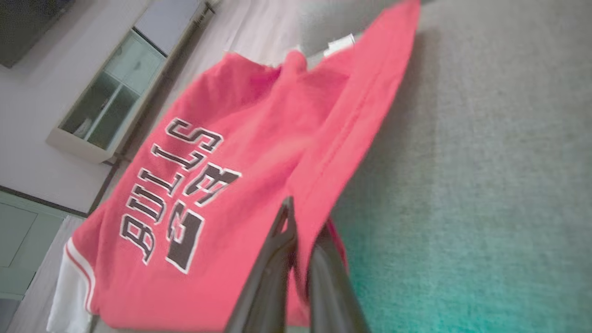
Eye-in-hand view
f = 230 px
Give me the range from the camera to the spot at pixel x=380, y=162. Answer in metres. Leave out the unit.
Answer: 0.123
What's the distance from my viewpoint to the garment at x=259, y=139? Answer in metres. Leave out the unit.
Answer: 0.187
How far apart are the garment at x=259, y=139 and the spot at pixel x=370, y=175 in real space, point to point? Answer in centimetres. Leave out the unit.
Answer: 10.0
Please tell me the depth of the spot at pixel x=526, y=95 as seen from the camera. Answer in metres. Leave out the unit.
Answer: 0.097
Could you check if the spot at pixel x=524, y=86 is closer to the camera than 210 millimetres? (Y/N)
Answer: Y
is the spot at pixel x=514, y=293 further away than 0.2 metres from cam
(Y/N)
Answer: N
